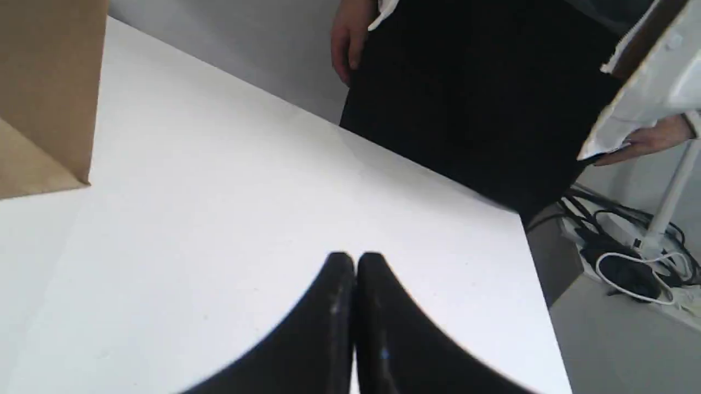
Is the spot at (121, 348) or the spot at (426, 160) the nearer one? -> the spot at (121, 348)
How far is the spot at (152, 147) from me, looking through this camera? -> 0.469m
The spot at (622, 342) — depth? -> 1.017m
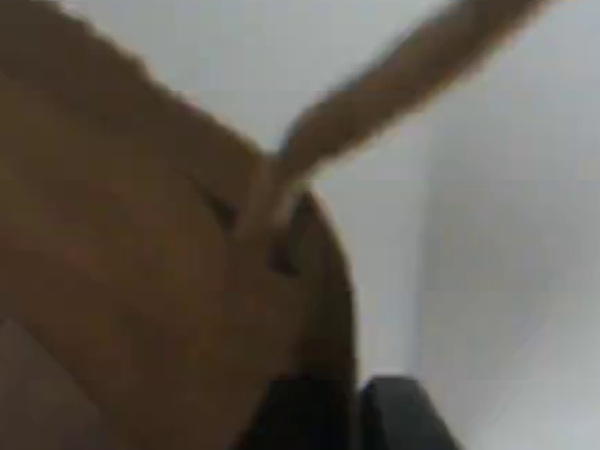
Is the spot at (471, 231) or the spot at (302, 393) the nearer one? -> the spot at (302, 393)
How far is the spot at (419, 197) from me, looking through this camera? -> 0.323m
The spot at (487, 163) — depth? -> 0.304m
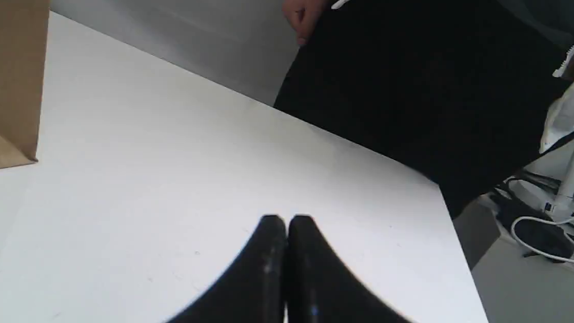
Is the spot at (408, 163) or the spot at (159, 159) the nearer one? -> the spot at (159, 159)
How far is the spot at (166, 116) from me, looking through this camera? -> 0.552m
The spot at (184, 267) — depth? -> 0.369m
